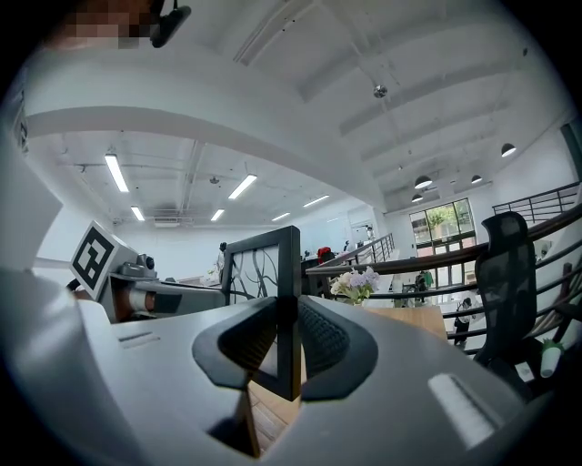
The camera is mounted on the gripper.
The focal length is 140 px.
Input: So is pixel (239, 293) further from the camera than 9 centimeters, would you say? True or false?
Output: true
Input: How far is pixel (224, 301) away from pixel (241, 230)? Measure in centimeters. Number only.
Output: 664
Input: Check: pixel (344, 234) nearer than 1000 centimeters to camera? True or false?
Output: true
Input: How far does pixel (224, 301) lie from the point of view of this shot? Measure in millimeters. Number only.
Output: 138
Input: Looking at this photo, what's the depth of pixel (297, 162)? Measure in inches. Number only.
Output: 58
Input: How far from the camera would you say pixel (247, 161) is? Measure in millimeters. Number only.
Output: 3268
